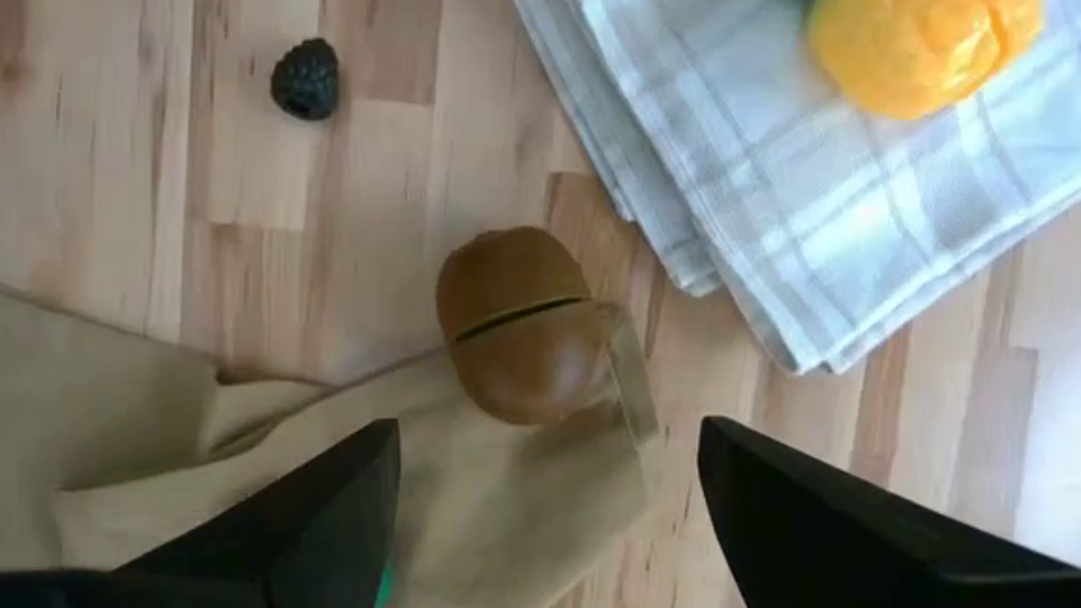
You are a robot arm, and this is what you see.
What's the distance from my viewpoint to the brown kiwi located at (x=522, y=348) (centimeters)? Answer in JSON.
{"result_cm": 18.5}

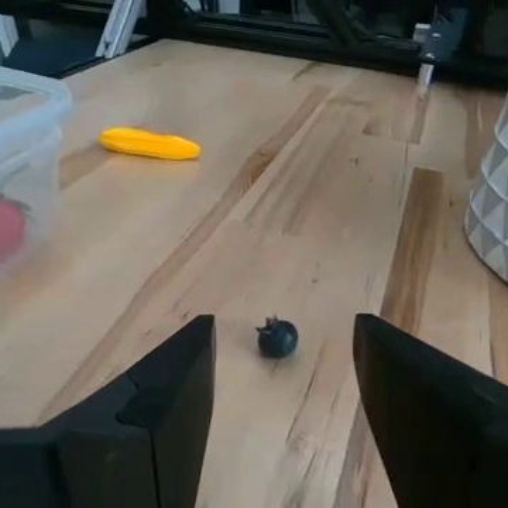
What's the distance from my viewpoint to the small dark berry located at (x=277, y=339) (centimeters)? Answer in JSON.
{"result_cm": 16.7}

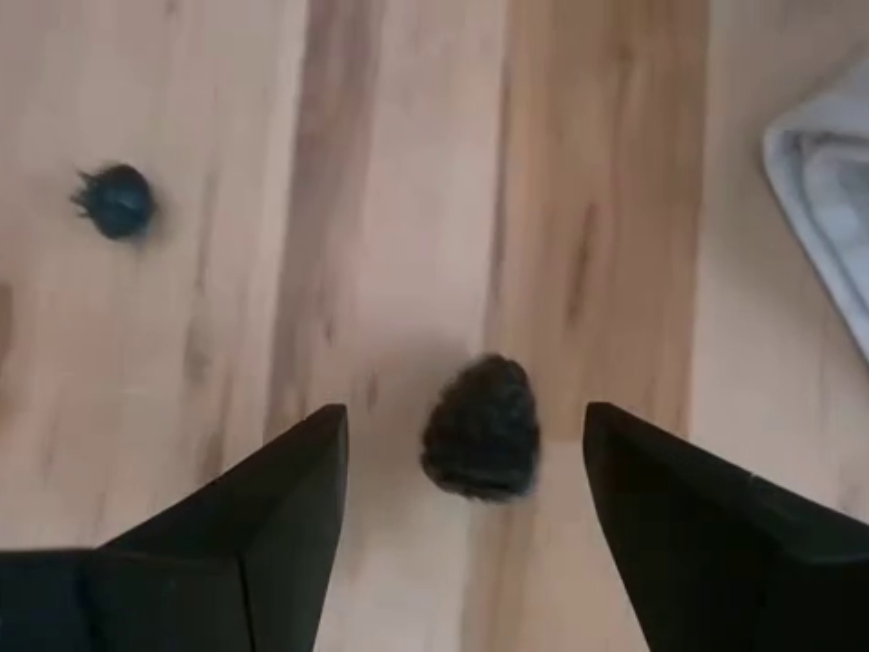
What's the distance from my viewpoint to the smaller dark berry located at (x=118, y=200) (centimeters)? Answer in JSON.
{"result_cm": 11.9}

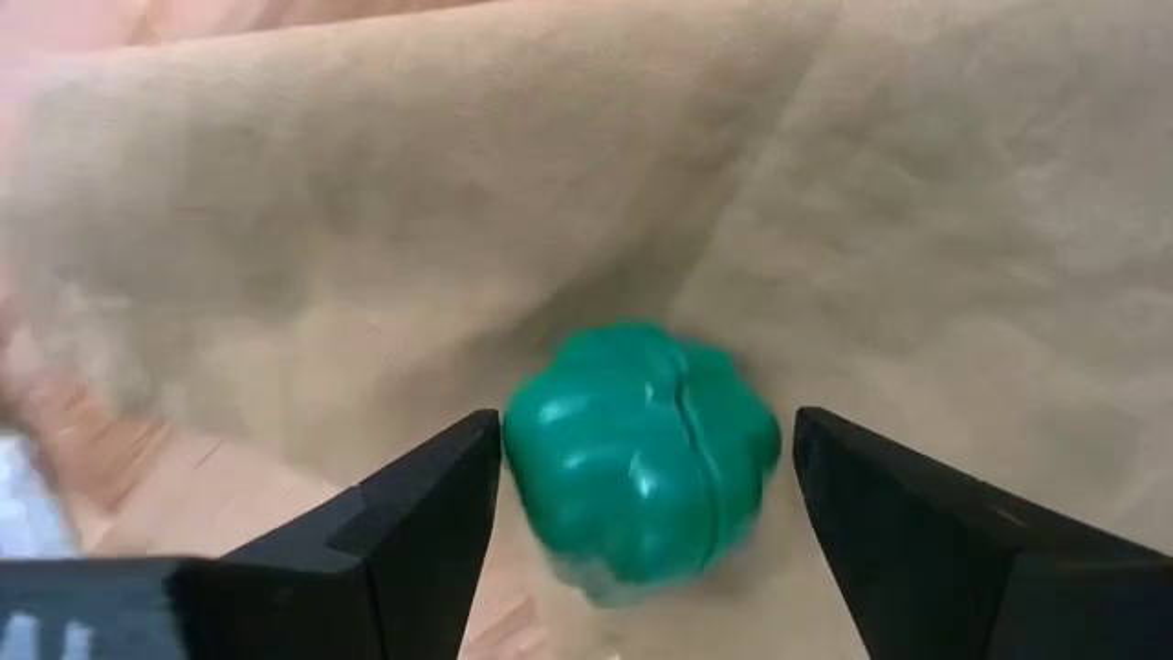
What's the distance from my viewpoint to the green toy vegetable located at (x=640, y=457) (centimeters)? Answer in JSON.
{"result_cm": 9.1}

